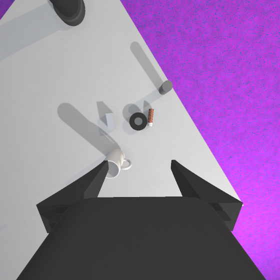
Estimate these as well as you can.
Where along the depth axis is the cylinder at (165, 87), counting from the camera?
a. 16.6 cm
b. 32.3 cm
b. 32.3 cm
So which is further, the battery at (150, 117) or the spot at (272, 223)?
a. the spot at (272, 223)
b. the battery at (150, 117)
a. the spot at (272, 223)
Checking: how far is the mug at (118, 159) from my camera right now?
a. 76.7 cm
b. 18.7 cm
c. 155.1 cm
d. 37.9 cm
d. 37.9 cm
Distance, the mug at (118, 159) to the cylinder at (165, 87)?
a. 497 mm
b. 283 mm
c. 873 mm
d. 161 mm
b. 283 mm
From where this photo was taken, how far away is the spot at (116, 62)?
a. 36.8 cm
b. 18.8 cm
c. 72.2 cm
a. 36.8 cm
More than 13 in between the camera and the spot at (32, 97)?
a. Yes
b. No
a. Yes
